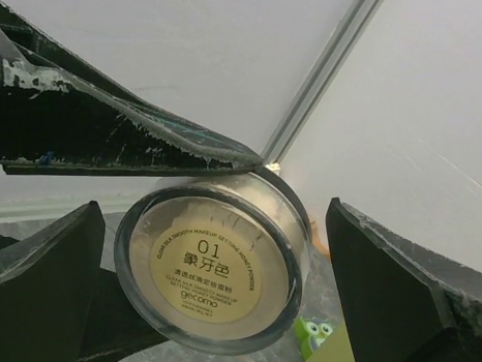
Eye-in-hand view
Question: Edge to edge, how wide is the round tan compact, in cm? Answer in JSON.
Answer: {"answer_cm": 6.0}

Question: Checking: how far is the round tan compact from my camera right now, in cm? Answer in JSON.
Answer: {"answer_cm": 13.4}

